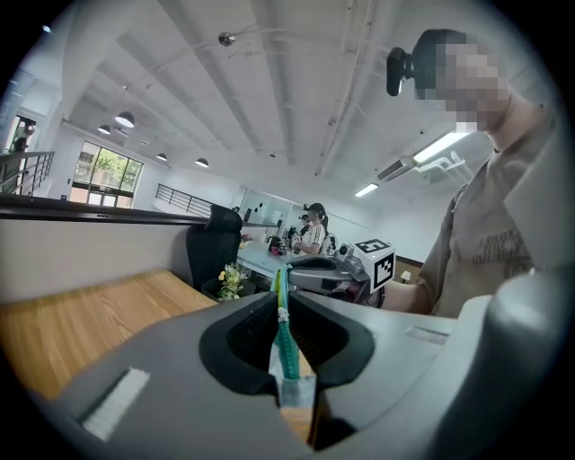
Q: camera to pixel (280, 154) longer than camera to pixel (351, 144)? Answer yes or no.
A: yes
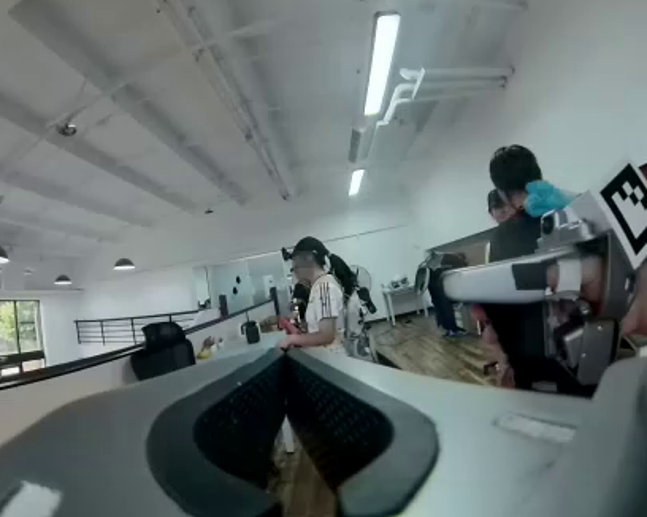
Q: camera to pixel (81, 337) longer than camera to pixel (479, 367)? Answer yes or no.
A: yes
